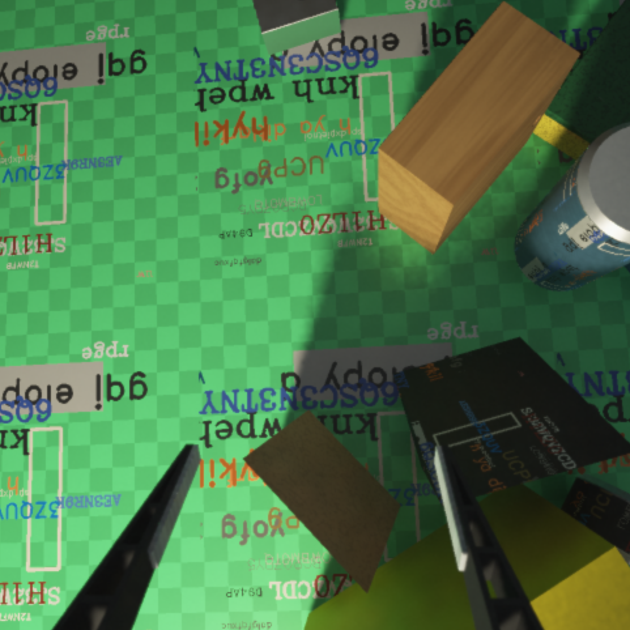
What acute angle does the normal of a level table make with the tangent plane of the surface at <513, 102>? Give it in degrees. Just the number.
90
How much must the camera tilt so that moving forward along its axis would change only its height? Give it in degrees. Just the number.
12
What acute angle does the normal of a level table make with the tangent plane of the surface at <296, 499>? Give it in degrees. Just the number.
18
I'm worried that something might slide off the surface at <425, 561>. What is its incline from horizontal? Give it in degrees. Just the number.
90
